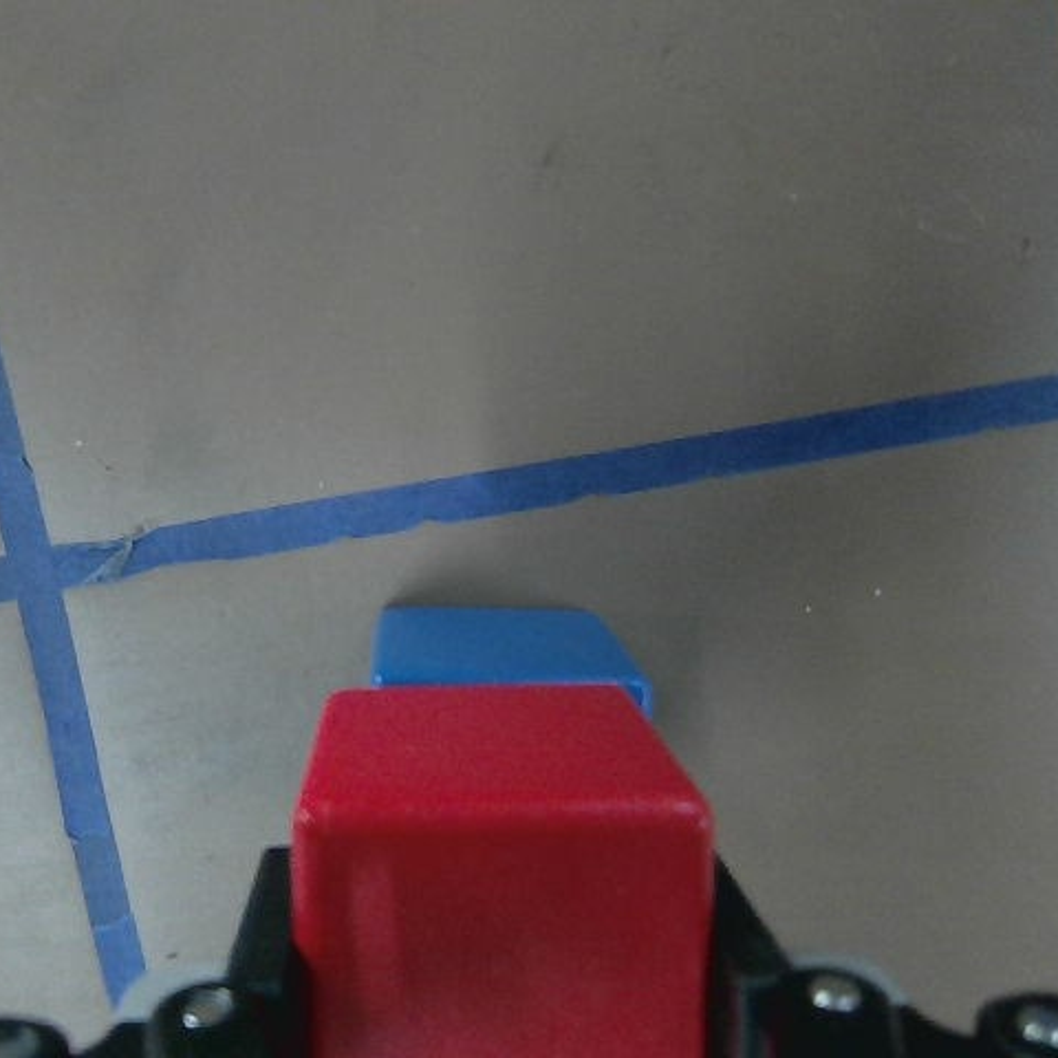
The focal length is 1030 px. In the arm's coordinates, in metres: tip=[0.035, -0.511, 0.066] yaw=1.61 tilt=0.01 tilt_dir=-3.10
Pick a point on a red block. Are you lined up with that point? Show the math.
Red block: at (497, 871)
Going straight down, the gripper lands at: (485, 898)
Error right in the picture ≈ -0.001 m
Error up in the picture ≈ 0.022 m
Picture right, in the arm's axes = (cos(yaw), sin(yaw)) = (cos(1.61), sin(1.61)) = (-0.039, 0.999)
Picture up, in the arm's axes = (-sin(yaw), cos(yaw)) = (-0.999, -0.039)
Move = error right · picture right + error up · picture up = -0.001 · (-0.039, 0.999) + 0.022 · (-0.999, -0.039) = (-0.022, -0.002) m
Target = tip + move = (0.035, -0.511) + (-0.022, -0.002) = (0.013, -0.513) m
Distance to move = √((-0.022)² + (-0.002)²) = 0.022 m
Lined up (within 0.02 m)? 0.022 ≥ 0.02, so no
